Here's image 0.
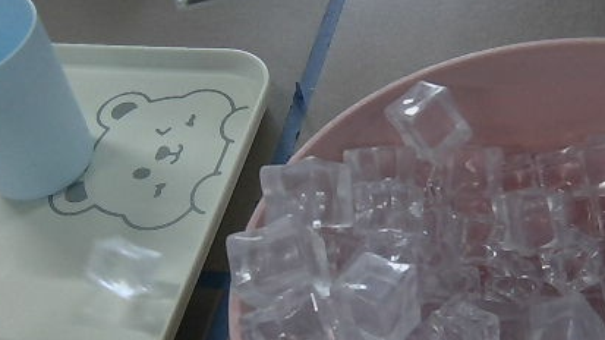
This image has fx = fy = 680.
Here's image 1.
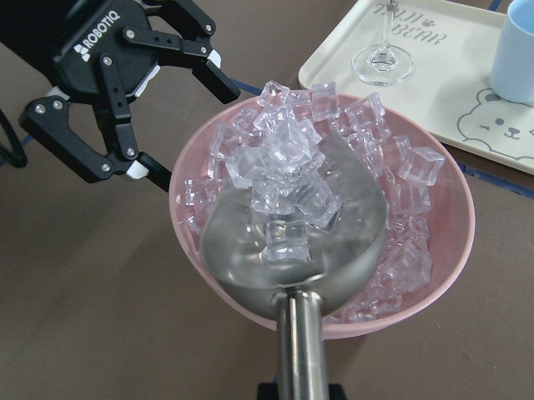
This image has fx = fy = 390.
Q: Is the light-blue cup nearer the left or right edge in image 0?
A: left
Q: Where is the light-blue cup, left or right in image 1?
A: right
